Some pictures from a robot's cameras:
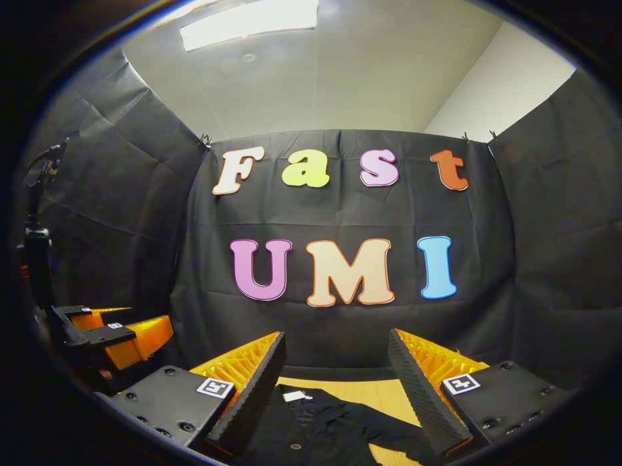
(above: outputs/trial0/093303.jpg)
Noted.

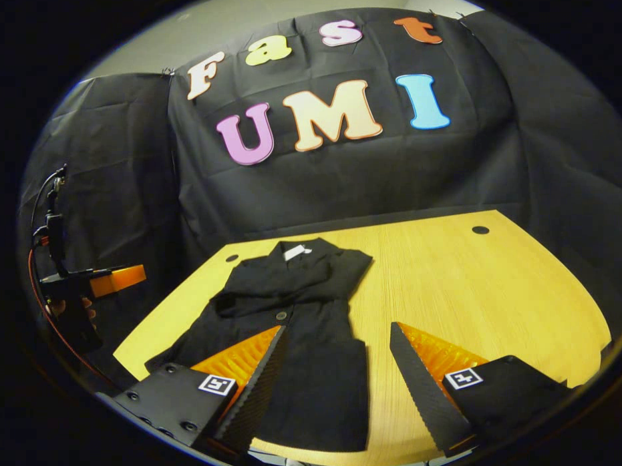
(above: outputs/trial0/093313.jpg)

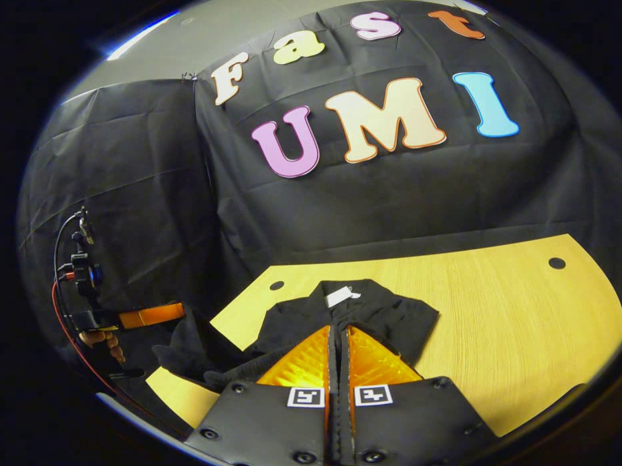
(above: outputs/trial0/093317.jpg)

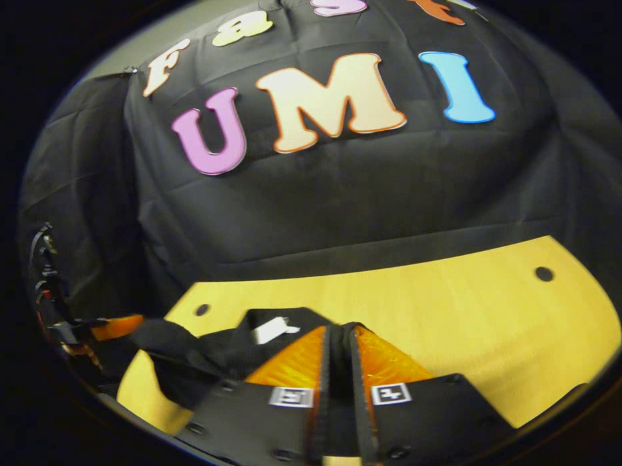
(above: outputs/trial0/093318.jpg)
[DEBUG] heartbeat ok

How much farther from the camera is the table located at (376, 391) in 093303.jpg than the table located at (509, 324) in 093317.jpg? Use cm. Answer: 30.7 cm
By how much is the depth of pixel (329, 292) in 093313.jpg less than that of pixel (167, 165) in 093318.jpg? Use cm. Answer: 27.3 cm
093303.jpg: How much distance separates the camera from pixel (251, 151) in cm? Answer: 114.3 cm
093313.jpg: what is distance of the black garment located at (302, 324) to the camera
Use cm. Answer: 36.3 cm
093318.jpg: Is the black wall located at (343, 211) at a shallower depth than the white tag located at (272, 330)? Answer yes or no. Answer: no
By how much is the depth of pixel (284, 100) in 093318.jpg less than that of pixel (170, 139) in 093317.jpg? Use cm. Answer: 30.5 cm
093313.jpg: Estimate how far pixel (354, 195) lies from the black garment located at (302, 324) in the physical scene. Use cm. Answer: 69.0 cm
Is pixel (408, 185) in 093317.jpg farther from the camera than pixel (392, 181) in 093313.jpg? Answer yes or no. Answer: no
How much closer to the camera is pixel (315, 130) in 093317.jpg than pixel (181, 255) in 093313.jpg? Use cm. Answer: 28.5 cm
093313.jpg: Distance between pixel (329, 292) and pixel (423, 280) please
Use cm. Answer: 19.2 cm
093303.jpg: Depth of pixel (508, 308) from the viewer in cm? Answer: 66.0 cm
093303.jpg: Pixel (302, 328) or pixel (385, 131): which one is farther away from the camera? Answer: pixel (385, 131)
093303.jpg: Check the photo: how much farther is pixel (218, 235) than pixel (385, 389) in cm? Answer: 48.1 cm
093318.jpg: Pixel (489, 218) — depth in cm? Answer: 53.8 cm
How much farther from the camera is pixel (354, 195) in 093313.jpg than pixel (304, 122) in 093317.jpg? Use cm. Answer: 13.8 cm
